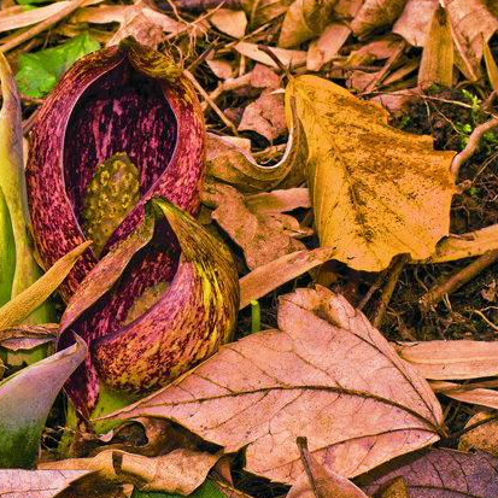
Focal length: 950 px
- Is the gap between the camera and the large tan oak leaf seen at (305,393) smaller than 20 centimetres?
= No
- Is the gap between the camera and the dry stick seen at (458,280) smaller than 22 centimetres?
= No
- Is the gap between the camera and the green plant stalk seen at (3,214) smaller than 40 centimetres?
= Yes
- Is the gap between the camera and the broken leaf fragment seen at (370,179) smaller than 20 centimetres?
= No
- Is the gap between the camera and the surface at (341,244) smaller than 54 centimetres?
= Yes
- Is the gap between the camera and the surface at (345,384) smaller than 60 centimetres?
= Yes
